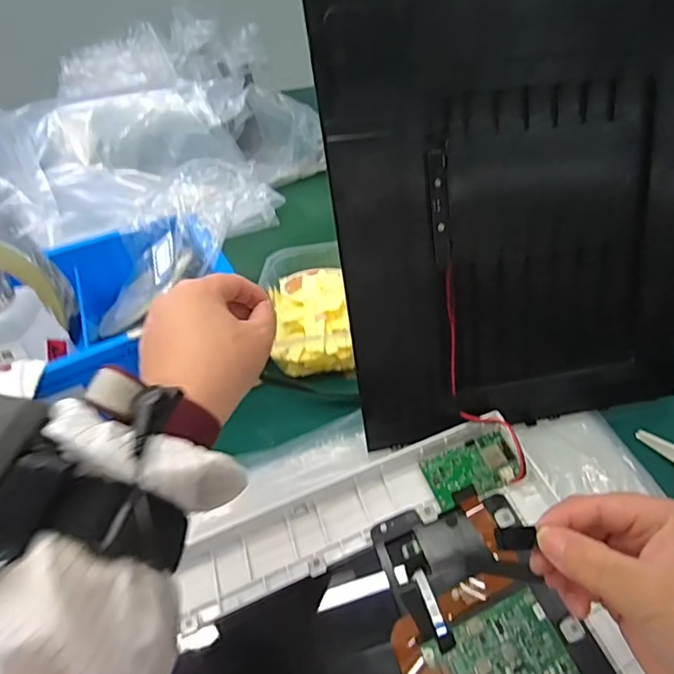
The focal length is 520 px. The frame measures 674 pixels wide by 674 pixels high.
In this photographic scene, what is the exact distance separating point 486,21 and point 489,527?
30.4cm

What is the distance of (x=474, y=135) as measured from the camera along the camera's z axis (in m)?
0.298

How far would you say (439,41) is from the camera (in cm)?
27.2

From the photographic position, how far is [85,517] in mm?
233

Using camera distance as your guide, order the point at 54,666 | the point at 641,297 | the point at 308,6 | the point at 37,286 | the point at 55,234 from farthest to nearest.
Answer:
the point at 55,234 → the point at 37,286 → the point at 641,297 → the point at 308,6 → the point at 54,666

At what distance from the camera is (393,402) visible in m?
0.364

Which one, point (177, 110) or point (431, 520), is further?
point (177, 110)

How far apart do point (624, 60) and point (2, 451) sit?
366mm

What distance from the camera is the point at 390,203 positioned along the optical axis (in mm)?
307

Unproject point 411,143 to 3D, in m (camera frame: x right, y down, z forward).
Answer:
(0.044, -0.112, 0.291)

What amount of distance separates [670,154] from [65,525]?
0.380 metres

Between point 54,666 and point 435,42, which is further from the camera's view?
point 435,42

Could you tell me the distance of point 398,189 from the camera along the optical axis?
30.3 centimetres

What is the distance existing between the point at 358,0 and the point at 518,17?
0.092m

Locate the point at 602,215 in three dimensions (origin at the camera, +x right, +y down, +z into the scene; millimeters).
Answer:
(179, -81, 321)

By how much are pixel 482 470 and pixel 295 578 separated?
137 mm

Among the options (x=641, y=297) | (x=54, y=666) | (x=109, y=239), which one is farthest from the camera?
(x=109, y=239)

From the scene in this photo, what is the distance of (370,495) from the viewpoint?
36.9 centimetres

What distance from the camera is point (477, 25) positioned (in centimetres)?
27.0

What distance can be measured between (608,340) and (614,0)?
22.3cm

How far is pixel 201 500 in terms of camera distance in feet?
0.843

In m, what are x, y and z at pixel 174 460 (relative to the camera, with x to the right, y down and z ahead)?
(-0.063, 0.049, 0.236)

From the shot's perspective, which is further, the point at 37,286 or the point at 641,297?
the point at 37,286
